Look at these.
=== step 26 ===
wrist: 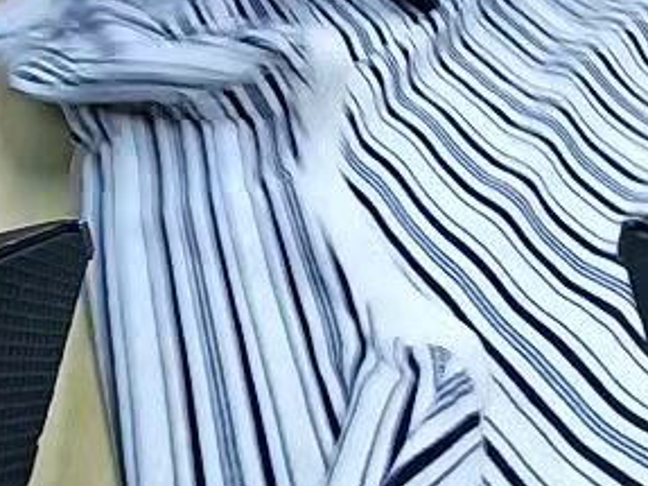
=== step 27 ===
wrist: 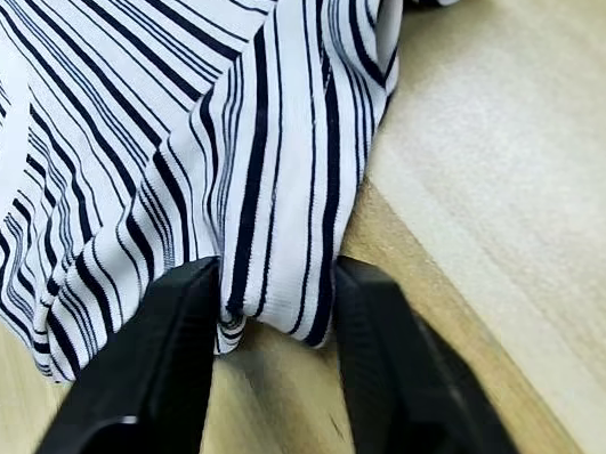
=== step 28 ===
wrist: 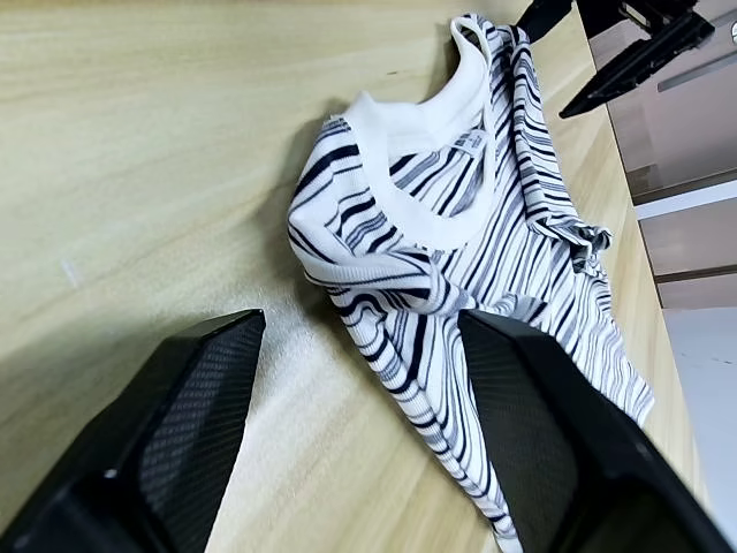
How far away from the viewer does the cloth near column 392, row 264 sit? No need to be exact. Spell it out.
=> Four inches
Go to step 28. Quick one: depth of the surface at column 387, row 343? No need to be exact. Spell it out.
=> Five inches
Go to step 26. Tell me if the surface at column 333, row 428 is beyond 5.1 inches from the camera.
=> Yes
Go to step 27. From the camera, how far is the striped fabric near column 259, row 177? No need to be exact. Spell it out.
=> Four inches
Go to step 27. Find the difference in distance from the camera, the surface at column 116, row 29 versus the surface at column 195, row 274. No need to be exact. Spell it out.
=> Three inches
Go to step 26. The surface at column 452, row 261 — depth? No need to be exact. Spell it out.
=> Nine inches
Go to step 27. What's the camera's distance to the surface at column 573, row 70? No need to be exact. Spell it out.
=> Three inches
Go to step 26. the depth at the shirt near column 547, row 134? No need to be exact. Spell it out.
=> Ten inches
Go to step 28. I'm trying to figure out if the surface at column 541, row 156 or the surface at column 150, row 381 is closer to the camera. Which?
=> The surface at column 150, row 381
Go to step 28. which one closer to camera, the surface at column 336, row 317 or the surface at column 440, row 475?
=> The surface at column 336, row 317
